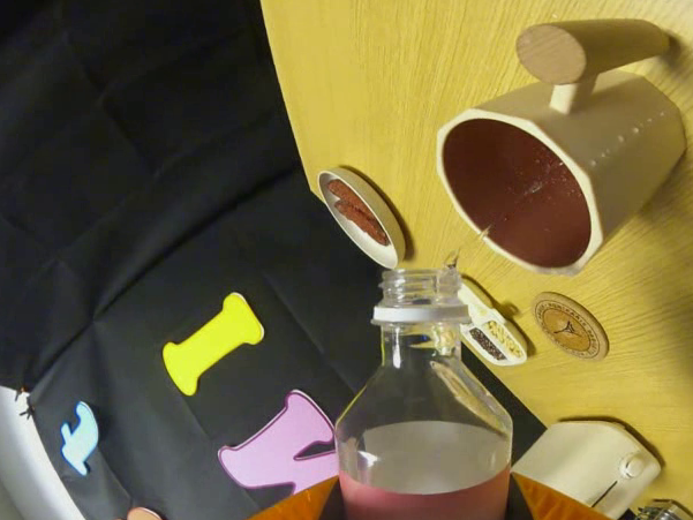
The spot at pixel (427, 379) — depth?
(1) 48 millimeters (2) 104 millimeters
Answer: 2
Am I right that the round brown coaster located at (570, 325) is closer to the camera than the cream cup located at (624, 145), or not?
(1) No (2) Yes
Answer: 1
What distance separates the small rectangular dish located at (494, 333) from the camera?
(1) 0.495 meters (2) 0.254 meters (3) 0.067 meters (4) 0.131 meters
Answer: 1
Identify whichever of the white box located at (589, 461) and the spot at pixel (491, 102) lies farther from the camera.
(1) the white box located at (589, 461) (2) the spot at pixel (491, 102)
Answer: 1
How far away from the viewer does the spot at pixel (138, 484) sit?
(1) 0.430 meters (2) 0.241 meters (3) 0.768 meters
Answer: 3
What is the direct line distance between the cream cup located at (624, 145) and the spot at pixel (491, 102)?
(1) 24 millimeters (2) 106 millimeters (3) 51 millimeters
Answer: 3
